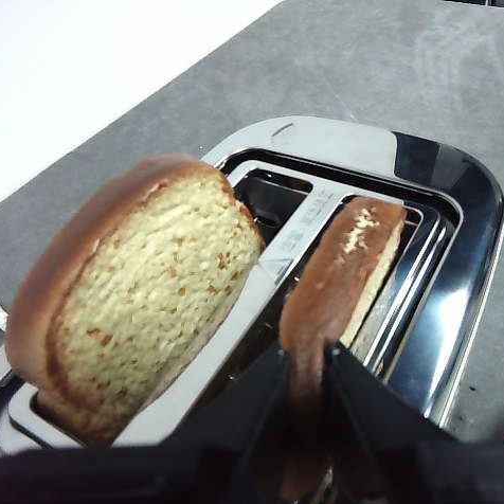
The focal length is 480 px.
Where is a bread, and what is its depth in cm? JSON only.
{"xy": [133, 286], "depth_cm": 17.1}
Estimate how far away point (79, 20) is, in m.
0.560
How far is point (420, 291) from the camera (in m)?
0.182
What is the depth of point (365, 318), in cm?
17.4
